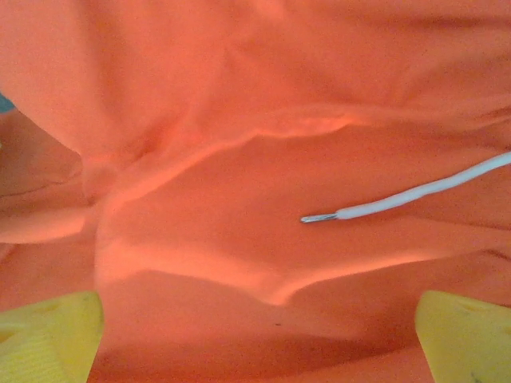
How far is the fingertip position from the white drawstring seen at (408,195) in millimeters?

110

